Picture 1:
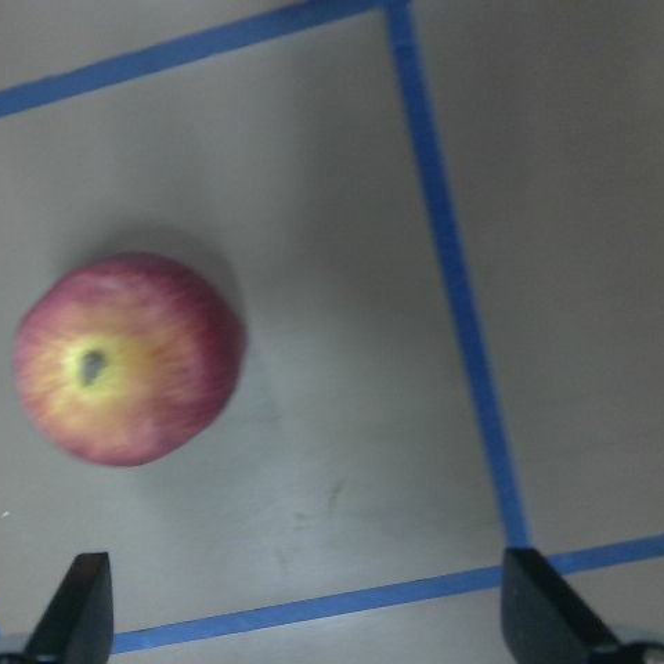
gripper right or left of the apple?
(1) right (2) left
(1)

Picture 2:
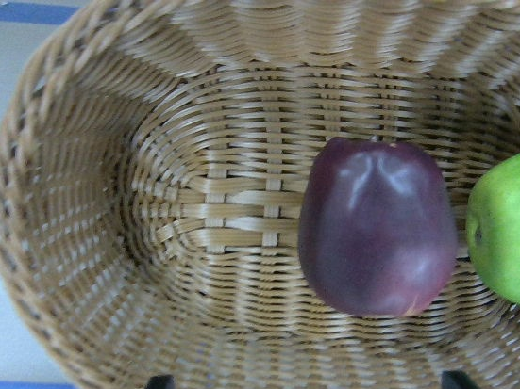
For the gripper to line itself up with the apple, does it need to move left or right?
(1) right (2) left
(1)

